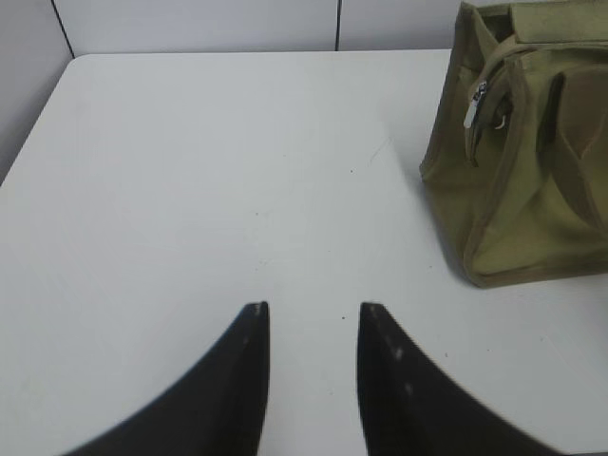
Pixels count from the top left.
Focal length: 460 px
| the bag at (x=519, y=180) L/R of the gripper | right |
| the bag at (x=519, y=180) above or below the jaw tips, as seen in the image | above |
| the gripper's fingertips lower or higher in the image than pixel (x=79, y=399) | higher |
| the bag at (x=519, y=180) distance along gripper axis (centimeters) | 26.1 |
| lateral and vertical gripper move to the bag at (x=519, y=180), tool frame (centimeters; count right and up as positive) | (16.6, -3.4) |
